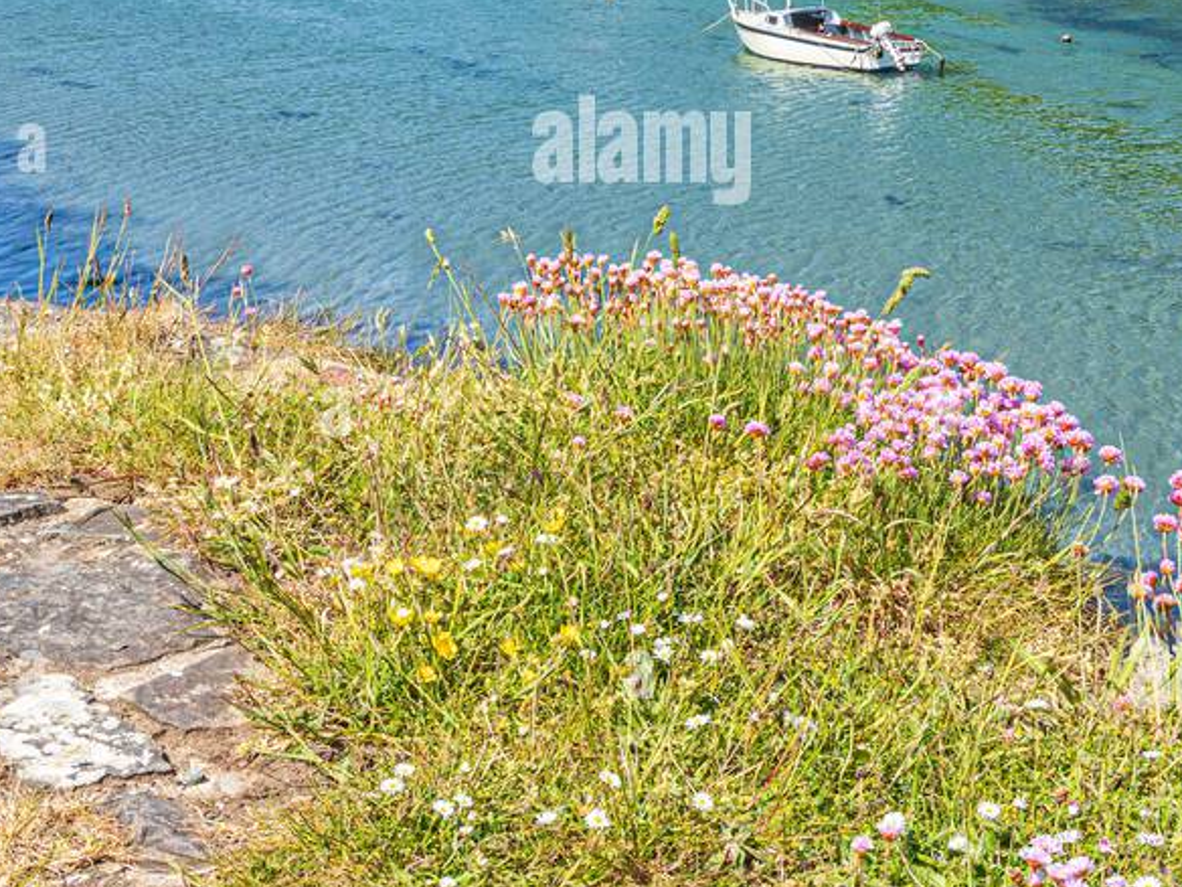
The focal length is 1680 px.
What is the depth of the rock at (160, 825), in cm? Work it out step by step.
Edges: (127, 788), (191, 863)
Actual size ~ 23.2 cm
Size in the image = sqrt((191 - 127)**2 + (863 - 788)**2) = 99 px
Distance from the camera = focal length * actual size / size in the image = 1680 * 23.2 / 99 = 393.7 cm
